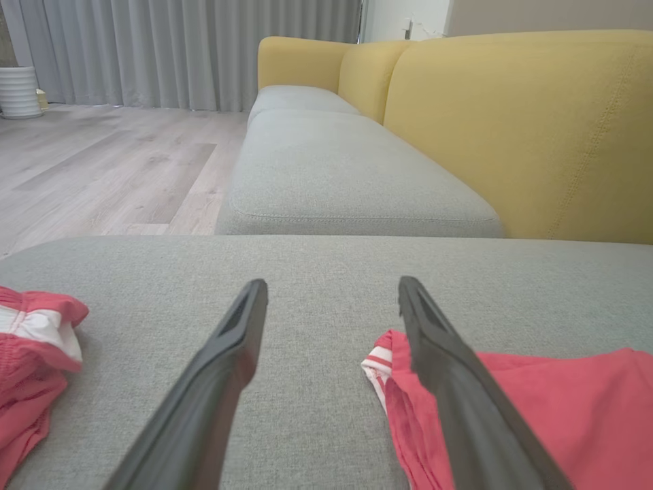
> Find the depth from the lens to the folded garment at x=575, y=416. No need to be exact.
Roughly 171 millimetres.
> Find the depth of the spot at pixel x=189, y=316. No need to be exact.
Roughly 274 millimetres.
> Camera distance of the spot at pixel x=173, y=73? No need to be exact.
Roughly 3253 millimetres.
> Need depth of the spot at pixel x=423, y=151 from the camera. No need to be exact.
Roughly 1128 millimetres.
